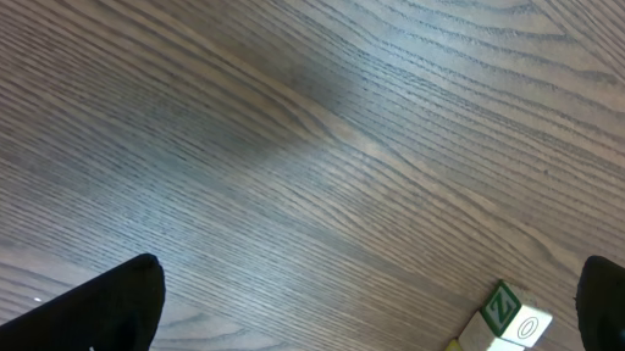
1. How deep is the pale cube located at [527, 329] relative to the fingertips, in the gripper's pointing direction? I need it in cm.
12.2 cm
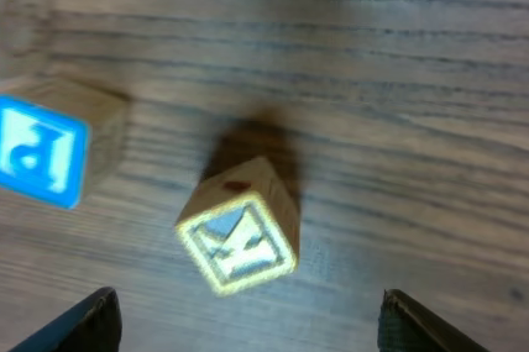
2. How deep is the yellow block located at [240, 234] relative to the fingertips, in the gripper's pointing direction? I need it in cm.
2.8 cm
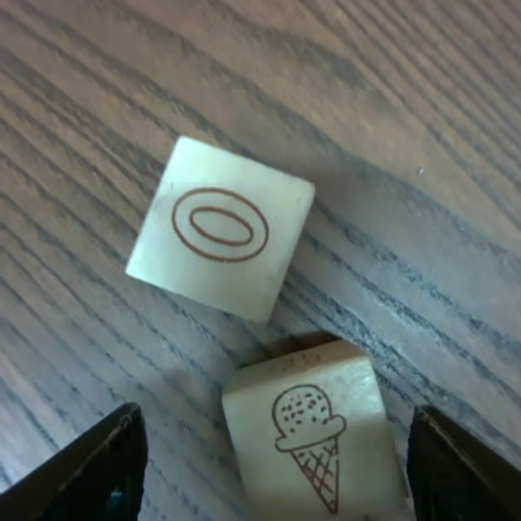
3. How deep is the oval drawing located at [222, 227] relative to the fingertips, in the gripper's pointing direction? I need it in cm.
1.4 cm
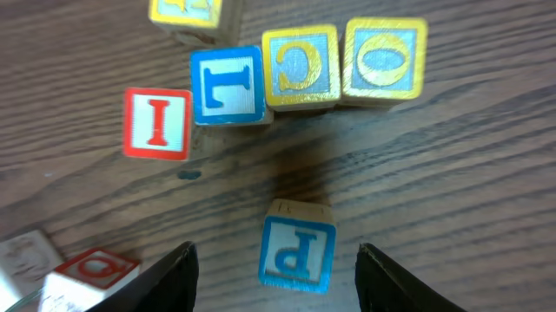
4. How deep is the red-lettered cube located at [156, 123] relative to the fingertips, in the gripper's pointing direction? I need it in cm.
4.1 cm
